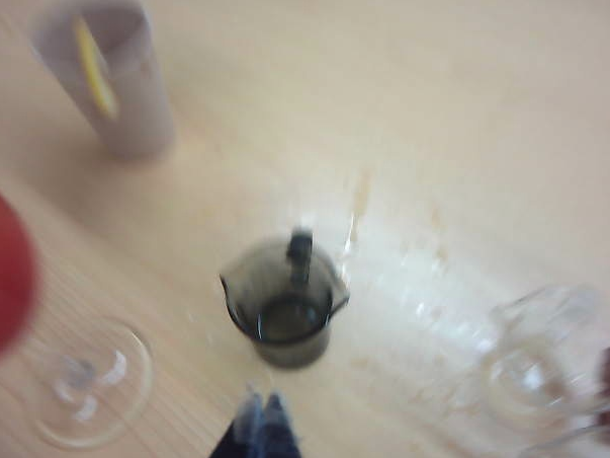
camera depth of pixel (431, 292): 29.5 centimetres
pixel (531, 377) depth (from camera): 26.8 centimetres
pixel (188, 20) camera range: 43.7 centimetres
more distant of pixel (393, 423) / pixel (13, 23): Pixel (13, 23)
depth at pixel (286, 414): 26.4 centimetres
pixel (113, 296) z-depth: 30.3 centimetres
